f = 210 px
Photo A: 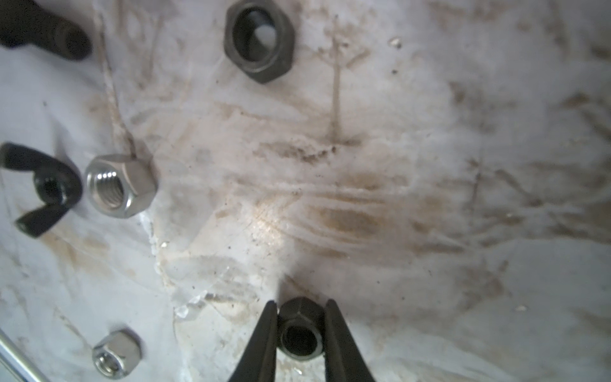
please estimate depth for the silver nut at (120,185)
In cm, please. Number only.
9.3
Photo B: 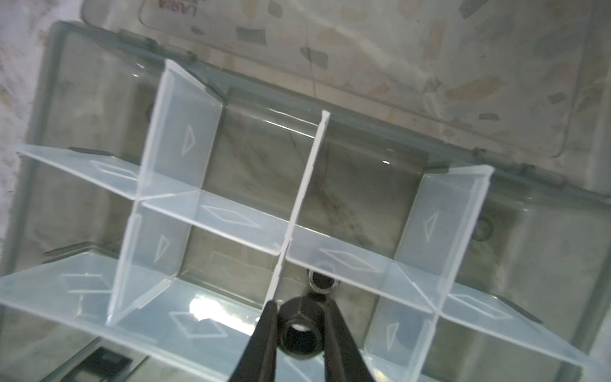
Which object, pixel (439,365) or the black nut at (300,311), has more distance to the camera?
pixel (439,365)
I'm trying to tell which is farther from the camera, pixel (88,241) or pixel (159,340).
pixel (88,241)
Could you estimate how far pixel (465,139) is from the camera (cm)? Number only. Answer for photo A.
7.3
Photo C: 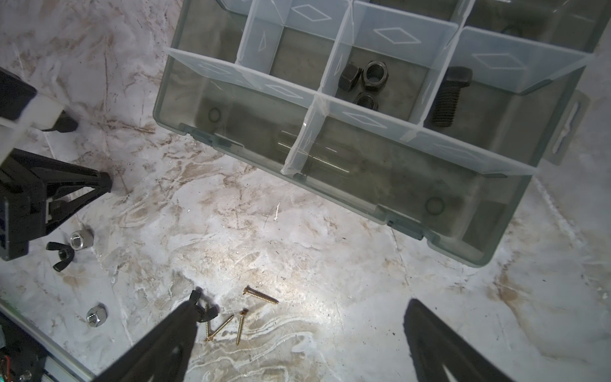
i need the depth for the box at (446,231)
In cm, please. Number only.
19.2
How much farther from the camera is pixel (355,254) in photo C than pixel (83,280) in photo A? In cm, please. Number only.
8.9
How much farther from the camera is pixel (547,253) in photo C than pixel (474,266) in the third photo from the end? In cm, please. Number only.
9.3
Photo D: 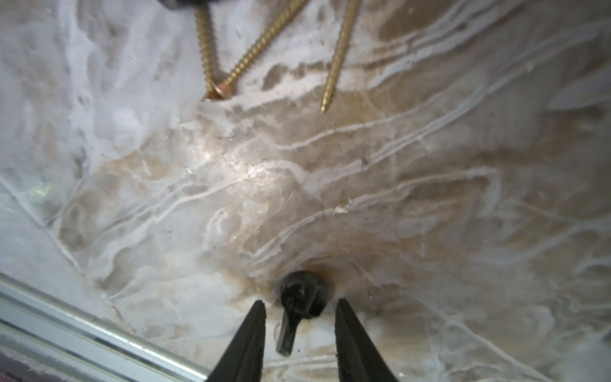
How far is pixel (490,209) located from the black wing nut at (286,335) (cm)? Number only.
9.2
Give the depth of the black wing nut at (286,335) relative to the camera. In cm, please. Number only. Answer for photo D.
9.5
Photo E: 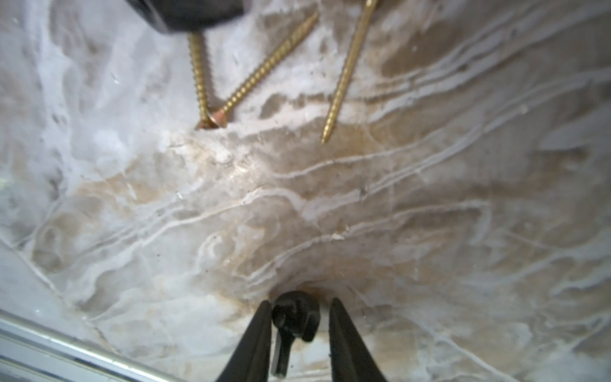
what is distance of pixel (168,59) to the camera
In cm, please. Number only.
6.4
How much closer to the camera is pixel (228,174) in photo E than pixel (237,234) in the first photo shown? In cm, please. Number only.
2.1
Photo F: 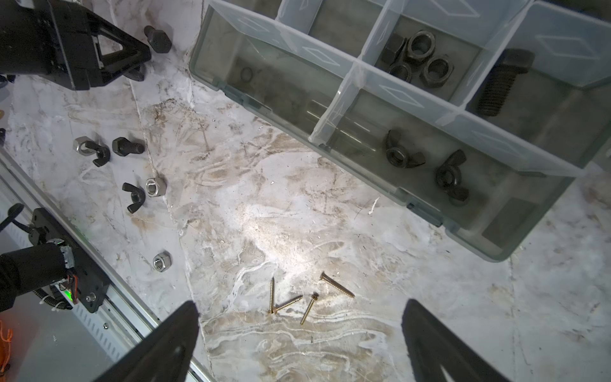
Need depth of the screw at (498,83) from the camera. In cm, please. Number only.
15.9
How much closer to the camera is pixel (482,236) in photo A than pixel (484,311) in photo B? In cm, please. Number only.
3.3
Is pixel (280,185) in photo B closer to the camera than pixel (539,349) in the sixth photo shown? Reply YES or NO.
YES
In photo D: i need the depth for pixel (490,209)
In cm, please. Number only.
7.3
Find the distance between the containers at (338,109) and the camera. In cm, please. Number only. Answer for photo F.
17.5
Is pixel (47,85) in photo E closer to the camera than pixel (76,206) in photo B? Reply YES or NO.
YES
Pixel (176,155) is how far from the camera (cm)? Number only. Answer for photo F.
28.2
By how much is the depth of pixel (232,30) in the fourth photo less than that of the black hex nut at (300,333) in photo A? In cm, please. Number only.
2.7
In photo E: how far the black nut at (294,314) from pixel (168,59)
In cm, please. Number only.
9.8
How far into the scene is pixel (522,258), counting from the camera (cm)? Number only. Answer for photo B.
14.5
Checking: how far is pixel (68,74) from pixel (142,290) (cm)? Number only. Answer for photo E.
8.7
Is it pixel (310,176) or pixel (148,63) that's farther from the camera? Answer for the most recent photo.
pixel (148,63)
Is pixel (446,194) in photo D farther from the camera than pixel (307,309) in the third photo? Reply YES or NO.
NO
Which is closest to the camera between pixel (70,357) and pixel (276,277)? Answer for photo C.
pixel (276,277)
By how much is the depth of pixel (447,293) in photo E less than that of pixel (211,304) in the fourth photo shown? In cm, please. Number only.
2.4
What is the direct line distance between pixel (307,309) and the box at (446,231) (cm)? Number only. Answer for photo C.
15.1
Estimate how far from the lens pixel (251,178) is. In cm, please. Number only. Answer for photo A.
9.0
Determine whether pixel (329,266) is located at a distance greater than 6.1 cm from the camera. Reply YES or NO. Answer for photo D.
YES
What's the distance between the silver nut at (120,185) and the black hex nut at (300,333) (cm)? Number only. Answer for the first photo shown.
9.8
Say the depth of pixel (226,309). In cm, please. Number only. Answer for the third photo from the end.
11.0
